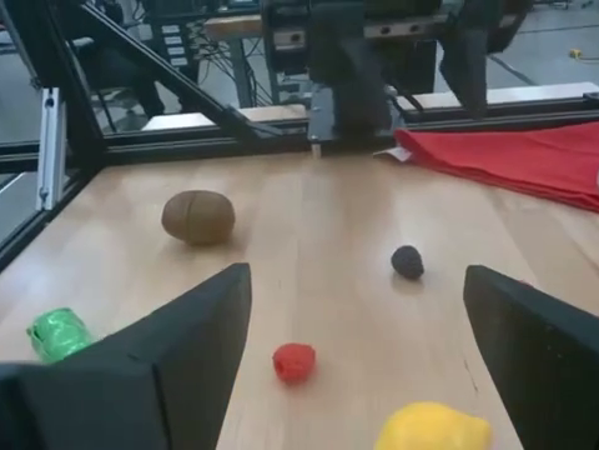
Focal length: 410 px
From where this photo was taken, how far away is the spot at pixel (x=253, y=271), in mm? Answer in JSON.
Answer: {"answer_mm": 351}
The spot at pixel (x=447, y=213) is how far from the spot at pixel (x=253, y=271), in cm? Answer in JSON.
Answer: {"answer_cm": 19.3}
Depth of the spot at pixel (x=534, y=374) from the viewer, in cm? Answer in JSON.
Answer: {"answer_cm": 7.6}
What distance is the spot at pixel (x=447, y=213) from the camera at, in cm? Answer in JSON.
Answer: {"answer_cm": 38.6}
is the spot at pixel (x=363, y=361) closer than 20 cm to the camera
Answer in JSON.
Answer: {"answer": false}
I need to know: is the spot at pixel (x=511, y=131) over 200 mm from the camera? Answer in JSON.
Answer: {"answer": true}
